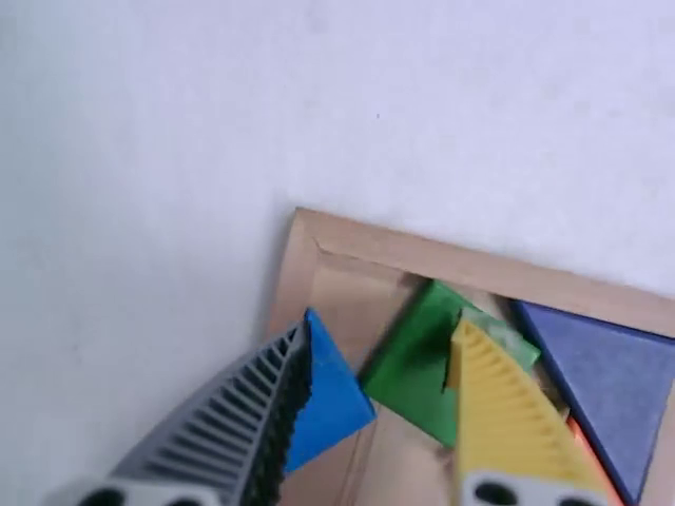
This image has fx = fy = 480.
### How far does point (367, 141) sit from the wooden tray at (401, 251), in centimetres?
3.2 centimetres

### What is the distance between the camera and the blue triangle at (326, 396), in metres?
0.129 metres

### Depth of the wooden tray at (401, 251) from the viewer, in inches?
5.0 inches

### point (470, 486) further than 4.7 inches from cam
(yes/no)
no

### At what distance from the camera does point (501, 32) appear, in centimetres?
13.2 centimetres

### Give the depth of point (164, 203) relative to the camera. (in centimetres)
13.1 centimetres

